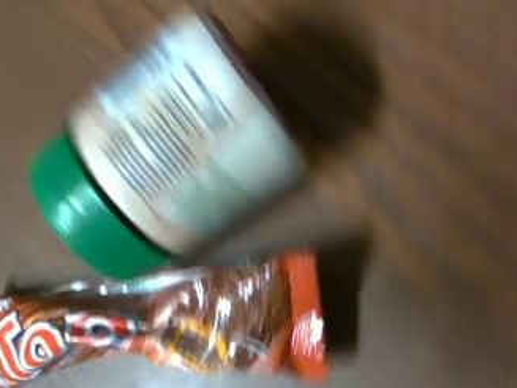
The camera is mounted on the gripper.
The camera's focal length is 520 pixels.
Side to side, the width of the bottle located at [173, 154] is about 8.3 centimetres.
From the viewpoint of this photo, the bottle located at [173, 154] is 15.9 centimetres away.
